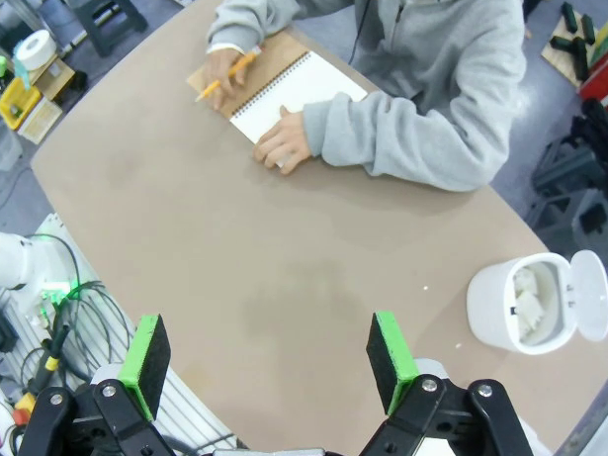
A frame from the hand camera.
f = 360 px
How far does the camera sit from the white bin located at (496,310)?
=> about 42.4 cm
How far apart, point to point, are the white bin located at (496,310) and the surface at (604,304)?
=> about 15.3 cm
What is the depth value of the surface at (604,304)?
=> about 29.9 cm
